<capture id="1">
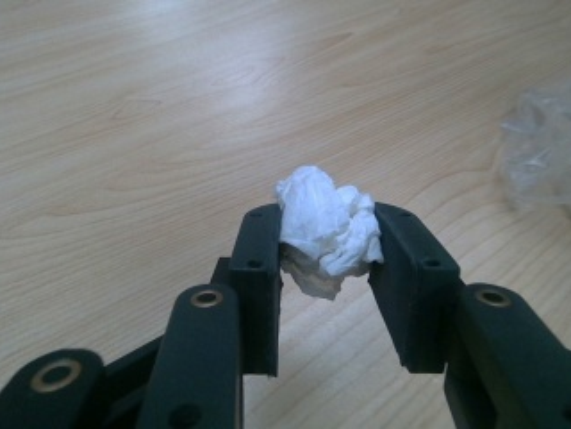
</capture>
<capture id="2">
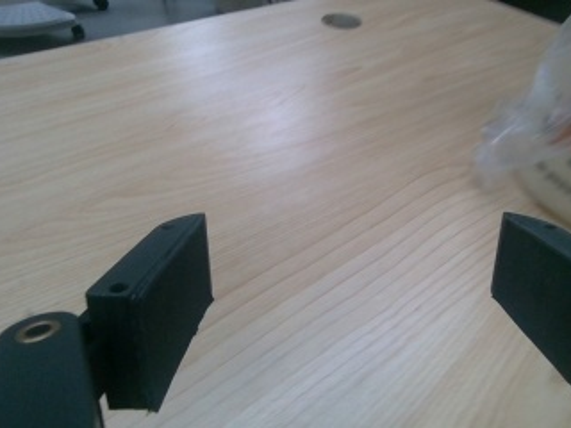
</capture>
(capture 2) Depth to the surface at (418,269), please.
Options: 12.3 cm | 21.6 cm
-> 21.6 cm
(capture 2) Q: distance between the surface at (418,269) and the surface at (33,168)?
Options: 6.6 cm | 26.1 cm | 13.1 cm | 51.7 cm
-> 26.1 cm
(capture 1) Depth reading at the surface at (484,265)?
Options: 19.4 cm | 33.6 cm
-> 19.4 cm
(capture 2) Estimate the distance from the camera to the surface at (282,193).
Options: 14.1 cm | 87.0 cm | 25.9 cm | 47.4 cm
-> 25.9 cm
